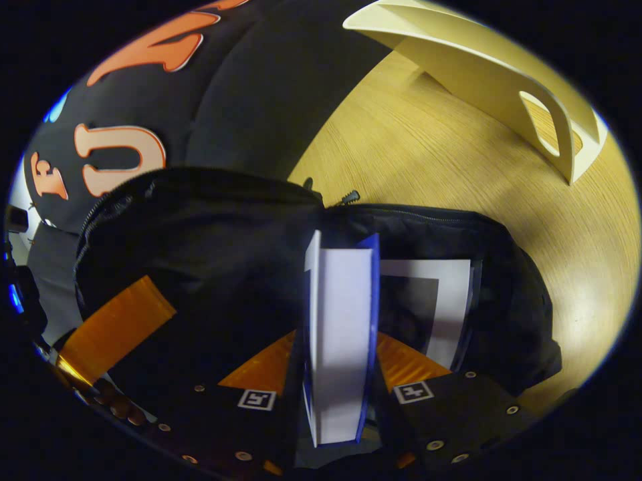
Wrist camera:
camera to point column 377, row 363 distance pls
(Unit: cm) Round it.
9 cm.
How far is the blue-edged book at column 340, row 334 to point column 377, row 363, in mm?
28 mm.
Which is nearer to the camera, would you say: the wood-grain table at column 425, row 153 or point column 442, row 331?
Point column 442, row 331.
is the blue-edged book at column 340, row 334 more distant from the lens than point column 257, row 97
No.
